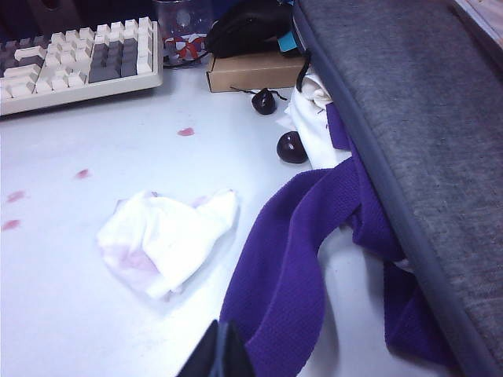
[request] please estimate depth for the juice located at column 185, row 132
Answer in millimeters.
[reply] About 397 millimeters.
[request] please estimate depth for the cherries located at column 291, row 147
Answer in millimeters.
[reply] About 328 millimeters.
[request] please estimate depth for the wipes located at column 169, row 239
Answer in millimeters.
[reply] About 278 millimeters.
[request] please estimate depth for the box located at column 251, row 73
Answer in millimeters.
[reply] About 444 millimeters.
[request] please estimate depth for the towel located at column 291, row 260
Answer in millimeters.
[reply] About 195 millimeters.
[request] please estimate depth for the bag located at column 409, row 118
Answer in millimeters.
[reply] About 226 millimeters.
